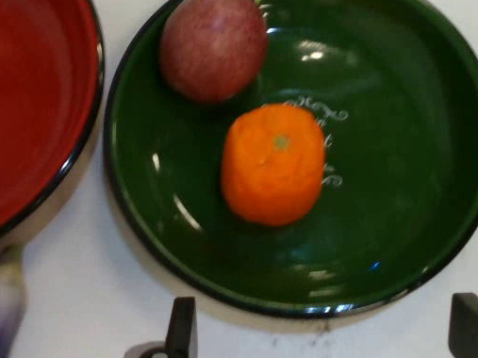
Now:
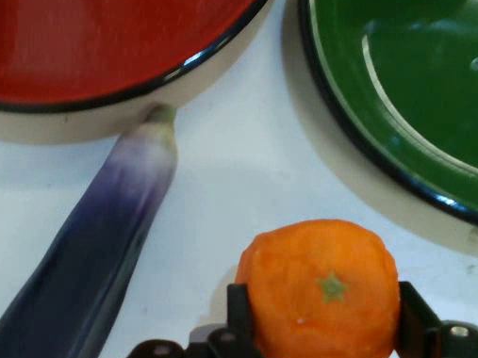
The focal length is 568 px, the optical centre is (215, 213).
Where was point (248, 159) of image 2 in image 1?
[89, 281]
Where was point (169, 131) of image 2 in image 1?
[15, 269]
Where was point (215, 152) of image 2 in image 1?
[60, 279]
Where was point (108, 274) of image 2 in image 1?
out of view
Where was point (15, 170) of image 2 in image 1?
out of view
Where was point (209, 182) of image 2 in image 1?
[58, 307]
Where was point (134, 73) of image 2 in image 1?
out of view
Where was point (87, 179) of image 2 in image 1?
out of view
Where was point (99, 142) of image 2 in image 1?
out of view
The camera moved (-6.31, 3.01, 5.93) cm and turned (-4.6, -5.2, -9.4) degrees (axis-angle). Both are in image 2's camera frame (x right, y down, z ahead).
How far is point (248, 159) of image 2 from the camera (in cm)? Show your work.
Same point in image 1: (89, 281)
Lens distortion: small
With the camera's turn undone = (89, 281) rotated by (4.6, 5.2, 9.4) degrees = (137, 218)
Shift in x = 137 - 248 = -111 px
Pixels from centre = 137 - 215 = -78 px
Depth = (focal length × move right - pixels from centre × move ahead) / shift = (568 × (-6.31) - (-78) × 5.93) / (-111) = (-3584.08 - (-462.54)) / (-111) = -3121.54 / (-111) = 28.1 cm
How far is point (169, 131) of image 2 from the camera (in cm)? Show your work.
Same point in image 1: (15, 269)
Lens distortion: small
With the camera's turn undone = (15, 269) rotated by (4.6, 5.2, 9.4) degrees = (69, 194)
Shift in x = 69 - 169 = -100 px
Pixels from centre = 69 - 215 = -146 px
Depth = (focal length × move right - pixels from centre × move ahead) / shift = (568 × (-6.31) - (-146) × 5.93) / (-100) = (-3584.08 - (-865.78)) / (-100) = -2718.3 / (-100) = 27.2 cm
